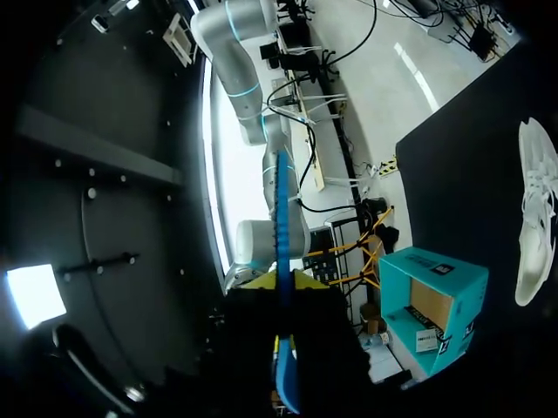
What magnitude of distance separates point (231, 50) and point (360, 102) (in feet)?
7.900

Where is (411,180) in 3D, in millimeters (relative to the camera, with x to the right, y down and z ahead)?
(452, -85, 532)

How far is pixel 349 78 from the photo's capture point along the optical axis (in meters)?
2.100

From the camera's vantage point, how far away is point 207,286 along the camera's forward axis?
2.974 metres

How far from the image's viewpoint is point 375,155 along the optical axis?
7.074 feet

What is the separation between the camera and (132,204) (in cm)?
206.9

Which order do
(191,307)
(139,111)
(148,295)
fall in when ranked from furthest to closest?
(191,307), (139,111), (148,295)

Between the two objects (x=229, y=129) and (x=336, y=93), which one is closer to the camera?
(x=336, y=93)

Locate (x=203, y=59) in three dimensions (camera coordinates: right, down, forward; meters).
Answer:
(-1.874, -3.418, 2.993)

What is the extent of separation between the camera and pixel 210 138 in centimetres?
293.8

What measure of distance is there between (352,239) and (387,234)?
38.13 inches

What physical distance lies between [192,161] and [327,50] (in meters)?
3.162

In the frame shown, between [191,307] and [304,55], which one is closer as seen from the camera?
[304,55]

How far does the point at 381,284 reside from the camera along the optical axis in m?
0.584

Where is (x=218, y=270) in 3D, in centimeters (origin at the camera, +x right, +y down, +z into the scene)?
(-108.8, 110.3, 280.9)

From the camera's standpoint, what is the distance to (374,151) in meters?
2.156

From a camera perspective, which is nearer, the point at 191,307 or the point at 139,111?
the point at 139,111

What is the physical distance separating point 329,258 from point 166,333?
2878 mm

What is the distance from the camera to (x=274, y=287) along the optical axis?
0.282 ft

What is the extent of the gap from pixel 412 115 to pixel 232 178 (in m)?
2.845

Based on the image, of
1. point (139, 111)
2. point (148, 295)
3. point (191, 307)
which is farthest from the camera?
point (191, 307)

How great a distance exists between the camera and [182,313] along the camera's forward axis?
2.439 metres

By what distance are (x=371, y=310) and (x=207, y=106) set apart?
16.075 feet
